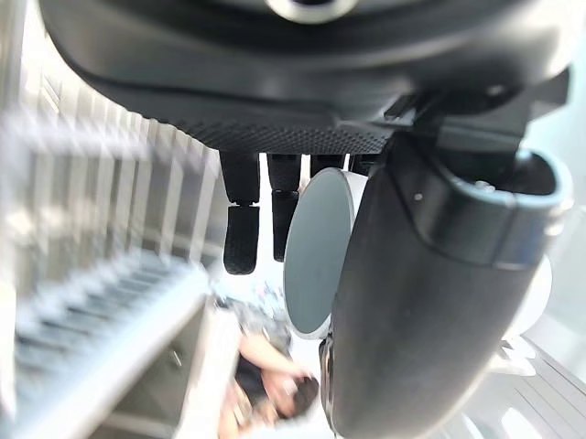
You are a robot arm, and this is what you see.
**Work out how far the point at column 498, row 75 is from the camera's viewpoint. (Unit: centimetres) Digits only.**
4.3

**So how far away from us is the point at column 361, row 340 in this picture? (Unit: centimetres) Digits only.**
6.3

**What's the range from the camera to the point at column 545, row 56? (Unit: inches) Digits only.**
1.6

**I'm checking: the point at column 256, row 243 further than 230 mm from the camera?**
Nope.

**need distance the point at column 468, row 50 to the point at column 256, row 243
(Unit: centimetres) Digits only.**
13.0

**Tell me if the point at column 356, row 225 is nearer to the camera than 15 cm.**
Yep.

